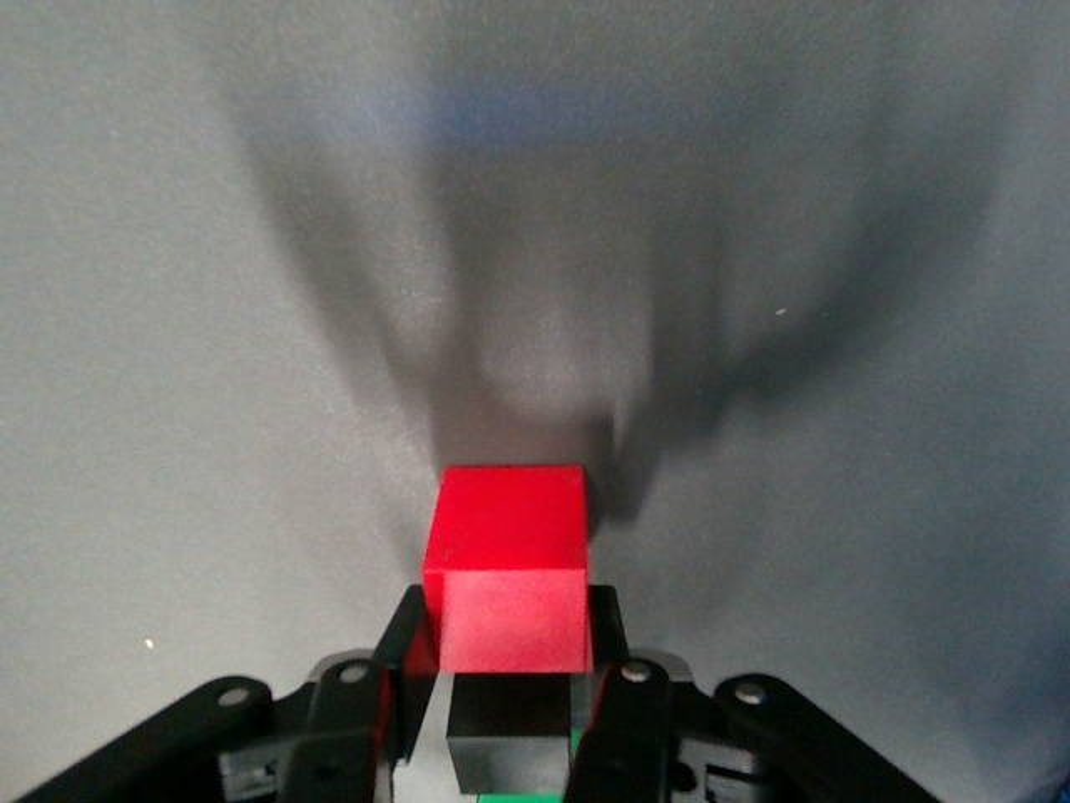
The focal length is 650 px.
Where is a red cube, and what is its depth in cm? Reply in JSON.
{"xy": [505, 571], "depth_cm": 14.0}
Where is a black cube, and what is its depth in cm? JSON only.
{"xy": [515, 736], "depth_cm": 15.1}
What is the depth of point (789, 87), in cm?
11.5
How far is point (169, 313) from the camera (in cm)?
14.3
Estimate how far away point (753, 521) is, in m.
0.18
